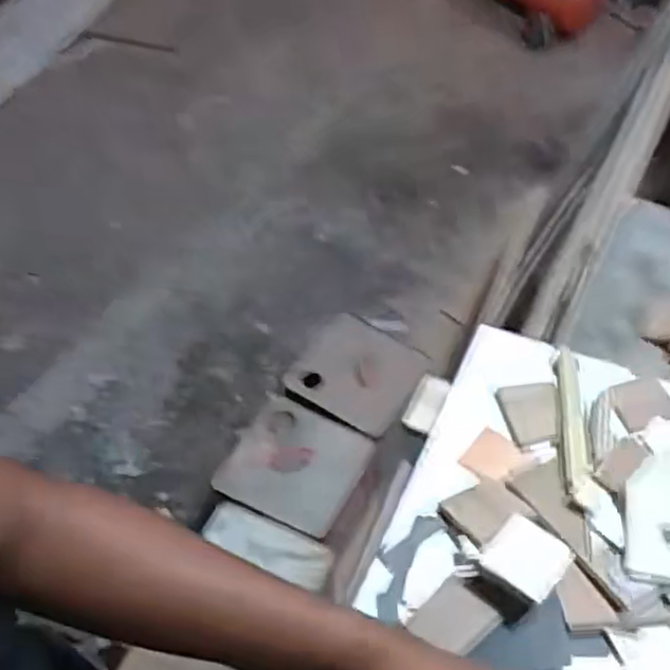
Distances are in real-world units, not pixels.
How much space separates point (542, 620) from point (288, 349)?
1.261 meters

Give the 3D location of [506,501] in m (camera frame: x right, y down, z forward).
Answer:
(0.150, 0.145, 0.639)

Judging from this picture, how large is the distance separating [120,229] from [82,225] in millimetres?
103

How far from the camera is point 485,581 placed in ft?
1.956

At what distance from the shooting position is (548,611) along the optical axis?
1.891 ft

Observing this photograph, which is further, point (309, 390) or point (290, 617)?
point (309, 390)

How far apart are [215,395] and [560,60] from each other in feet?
4.522

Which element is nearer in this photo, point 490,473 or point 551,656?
point 551,656

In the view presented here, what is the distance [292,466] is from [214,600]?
0.916 metres

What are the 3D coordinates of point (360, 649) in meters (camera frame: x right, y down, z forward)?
(0.015, 0.191, 0.440)

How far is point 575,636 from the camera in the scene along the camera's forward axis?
22.27 inches

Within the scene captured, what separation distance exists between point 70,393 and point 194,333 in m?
0.306

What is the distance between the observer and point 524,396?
0.758 metres

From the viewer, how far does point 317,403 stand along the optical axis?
58.45 inches

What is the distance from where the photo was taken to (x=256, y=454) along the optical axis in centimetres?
138.5

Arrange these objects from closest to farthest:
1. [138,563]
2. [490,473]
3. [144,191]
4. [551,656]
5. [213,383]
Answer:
1. [138,563]
2. [551,656]
3. [490,473]
4. [213,383]
5. [144,191]

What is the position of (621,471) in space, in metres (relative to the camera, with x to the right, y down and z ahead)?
(0.252, 0.119, 0.636)

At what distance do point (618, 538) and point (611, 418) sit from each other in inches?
5.59

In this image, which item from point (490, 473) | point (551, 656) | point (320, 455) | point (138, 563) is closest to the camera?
point (138, 563)

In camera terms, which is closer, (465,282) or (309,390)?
(309,390)

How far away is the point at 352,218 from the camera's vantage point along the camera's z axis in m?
2.184

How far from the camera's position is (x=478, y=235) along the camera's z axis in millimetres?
2146

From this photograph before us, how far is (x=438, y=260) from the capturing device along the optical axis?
7.117 ft
